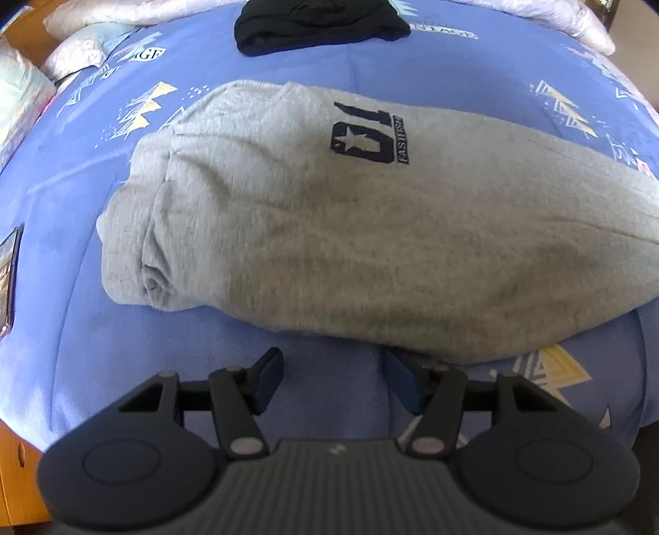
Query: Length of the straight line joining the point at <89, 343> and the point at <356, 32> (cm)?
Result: Around 45.4cm, point to point.
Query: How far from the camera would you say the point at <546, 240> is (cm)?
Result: The point at <546, 240> sits about 16.2cm away.
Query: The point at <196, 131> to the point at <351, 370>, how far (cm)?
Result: About 18.6cm, straight-line.
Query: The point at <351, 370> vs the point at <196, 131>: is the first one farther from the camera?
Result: No.
